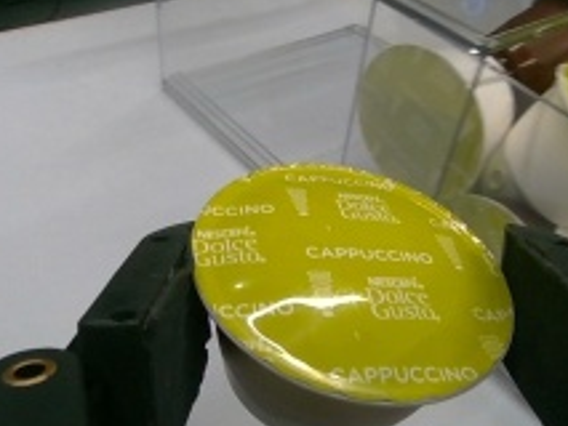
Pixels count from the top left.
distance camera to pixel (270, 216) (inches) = 3.9
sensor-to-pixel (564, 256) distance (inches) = 3.4
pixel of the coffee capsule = (350, 280)
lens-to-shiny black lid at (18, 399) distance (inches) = Not in frame.
